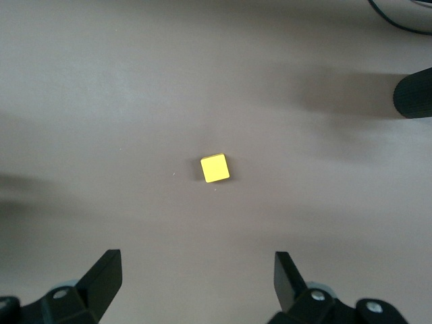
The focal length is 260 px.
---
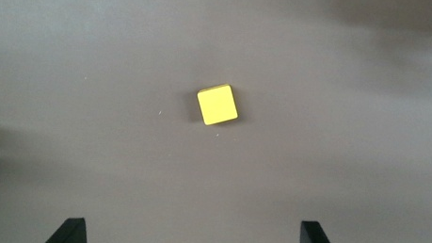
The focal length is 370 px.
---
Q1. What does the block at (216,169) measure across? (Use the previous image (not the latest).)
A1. 5.4 cm

